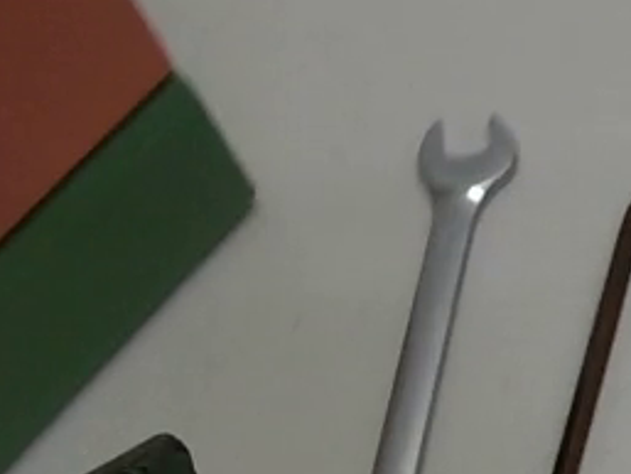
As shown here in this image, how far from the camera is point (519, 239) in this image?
326mm

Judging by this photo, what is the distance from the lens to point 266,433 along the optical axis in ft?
1.046

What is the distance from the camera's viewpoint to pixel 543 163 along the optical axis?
33.7cm

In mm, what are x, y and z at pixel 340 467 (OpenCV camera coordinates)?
(8, 73, 307)

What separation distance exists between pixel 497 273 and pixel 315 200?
2.90 inches

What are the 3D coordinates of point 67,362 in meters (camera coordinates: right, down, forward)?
(-0.079, 0.041, 0.331)

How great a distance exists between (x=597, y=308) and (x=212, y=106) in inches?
6.76

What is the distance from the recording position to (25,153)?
10.74 inches

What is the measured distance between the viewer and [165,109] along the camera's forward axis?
0.978 ft

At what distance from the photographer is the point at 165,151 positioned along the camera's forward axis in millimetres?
308

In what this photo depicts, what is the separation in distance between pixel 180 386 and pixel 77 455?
1.58 inches

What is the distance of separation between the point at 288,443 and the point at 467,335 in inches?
2.67

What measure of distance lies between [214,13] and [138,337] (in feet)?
0.468

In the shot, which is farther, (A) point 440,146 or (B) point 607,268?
(A) point 440,146

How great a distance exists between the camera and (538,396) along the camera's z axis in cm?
29.8

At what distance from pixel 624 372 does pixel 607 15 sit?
144 millimetres

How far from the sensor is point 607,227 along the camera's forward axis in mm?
319

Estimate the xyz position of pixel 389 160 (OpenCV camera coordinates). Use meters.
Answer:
(0.028, -0.028, 0.356)

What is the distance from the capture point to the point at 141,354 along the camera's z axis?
346 millimetres
